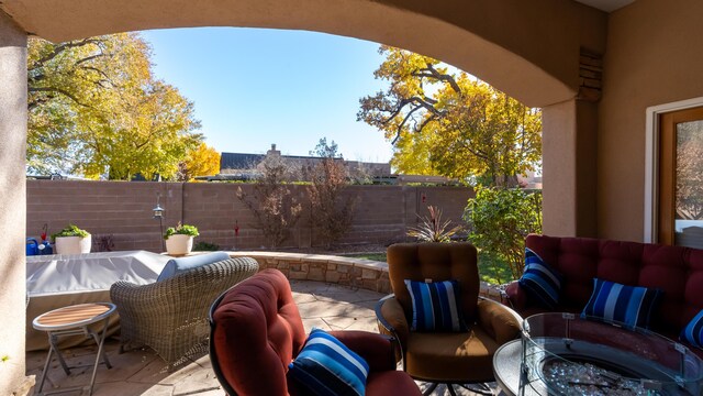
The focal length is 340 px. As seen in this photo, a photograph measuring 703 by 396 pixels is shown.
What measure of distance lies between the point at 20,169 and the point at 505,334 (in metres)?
3.16

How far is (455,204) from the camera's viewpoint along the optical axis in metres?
10.4

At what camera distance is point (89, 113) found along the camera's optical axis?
9.59 m

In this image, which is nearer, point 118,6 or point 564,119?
point 118,6

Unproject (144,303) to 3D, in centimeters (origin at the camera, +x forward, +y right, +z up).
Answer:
(278, -167, -85)

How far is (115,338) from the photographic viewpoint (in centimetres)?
331

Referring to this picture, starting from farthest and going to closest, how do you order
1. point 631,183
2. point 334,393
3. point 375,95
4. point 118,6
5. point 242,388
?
1. point 375,95
2. point 631,183
3. point 118,6
4. point 334,393
5. point 242,388

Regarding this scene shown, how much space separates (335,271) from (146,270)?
2545 millimetres

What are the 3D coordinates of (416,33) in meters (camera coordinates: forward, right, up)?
(2.79, 0.53, 1.33)

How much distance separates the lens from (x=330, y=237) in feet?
28.3

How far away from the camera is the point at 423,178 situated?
17.3 meters

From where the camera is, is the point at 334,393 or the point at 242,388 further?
the point at 334,393

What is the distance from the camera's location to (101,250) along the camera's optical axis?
7.04m

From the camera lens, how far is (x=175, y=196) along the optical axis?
7781 millimetres

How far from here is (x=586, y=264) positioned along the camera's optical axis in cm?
296

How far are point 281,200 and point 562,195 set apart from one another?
6.20m

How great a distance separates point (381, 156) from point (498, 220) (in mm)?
20760

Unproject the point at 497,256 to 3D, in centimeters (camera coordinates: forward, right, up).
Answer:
(571, 241, -97)

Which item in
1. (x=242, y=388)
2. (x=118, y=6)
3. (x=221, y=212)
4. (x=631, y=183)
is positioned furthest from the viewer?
(x=221, y=212)

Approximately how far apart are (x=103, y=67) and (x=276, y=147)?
45.8 ft

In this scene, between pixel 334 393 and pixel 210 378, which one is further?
pixel 210 378

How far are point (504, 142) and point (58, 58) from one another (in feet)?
36.5

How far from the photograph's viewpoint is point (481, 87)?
9.03 metres
